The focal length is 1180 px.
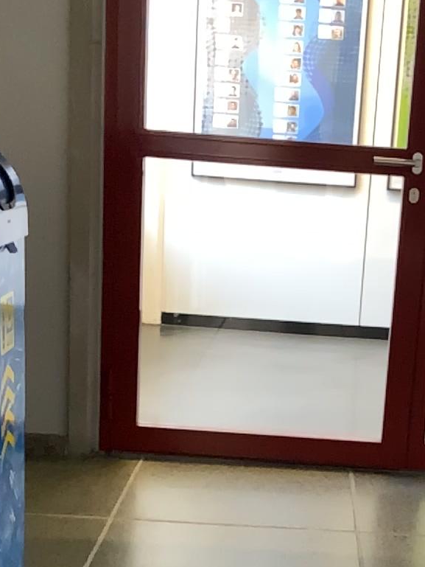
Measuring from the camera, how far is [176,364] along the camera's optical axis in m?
4.85

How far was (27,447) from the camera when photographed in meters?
3.92

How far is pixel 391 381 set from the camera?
4004mm

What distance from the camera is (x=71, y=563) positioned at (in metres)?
3.02

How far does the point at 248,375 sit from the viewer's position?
4.73 meters

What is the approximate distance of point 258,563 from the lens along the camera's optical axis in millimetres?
3088

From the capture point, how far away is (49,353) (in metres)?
4.02

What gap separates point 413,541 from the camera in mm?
3295

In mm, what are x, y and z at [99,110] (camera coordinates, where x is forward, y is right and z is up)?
(3914, -356, 544)

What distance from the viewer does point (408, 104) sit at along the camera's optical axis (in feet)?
13.0
